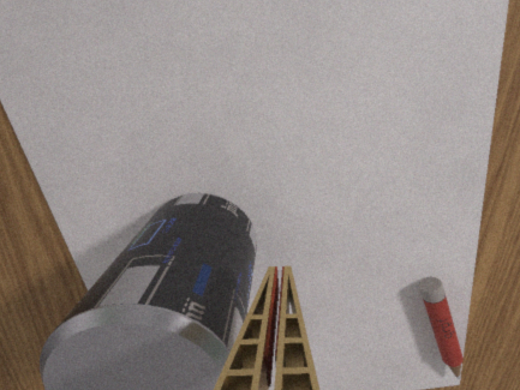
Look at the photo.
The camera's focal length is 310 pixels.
Ignoring sideways offset, the marker near (442, 323) is ahead of the fingertips along the gripper's pointing direction by 82 millimetres.
Ignoring sideways offset, the spot at (123, 23) is ahead of the fingertips along the gripper's pointing direction by 86 millimetres.
To line up with the marker near (442, 323), the gripper must shift right.
Straight-line range from the fingertips to the can near (156, 317): 46 millimetres.
The left/right displacement of the spot at (123, 23) relative to the tool tip is 88 millimetres to the left.
